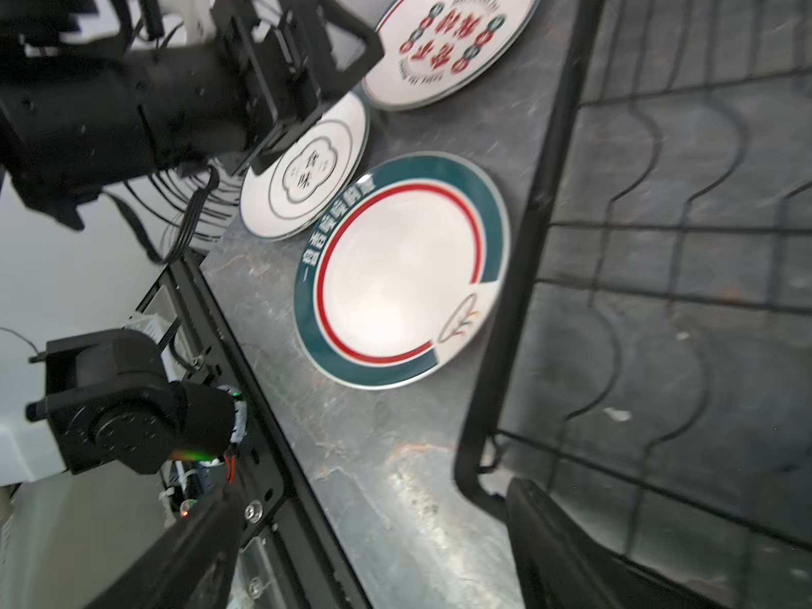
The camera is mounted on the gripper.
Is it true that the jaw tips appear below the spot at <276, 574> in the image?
No.
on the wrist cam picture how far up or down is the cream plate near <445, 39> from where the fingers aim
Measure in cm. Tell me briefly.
Shift 16.4 cm up to line up.
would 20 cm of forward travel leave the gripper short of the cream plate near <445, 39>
yes
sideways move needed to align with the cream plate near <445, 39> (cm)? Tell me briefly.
7.6 cm right, roughly.
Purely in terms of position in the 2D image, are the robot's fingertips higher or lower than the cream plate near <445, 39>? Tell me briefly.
In the 2D image, the robot's fingertips appear lower than the cream plate near <445, 39>.
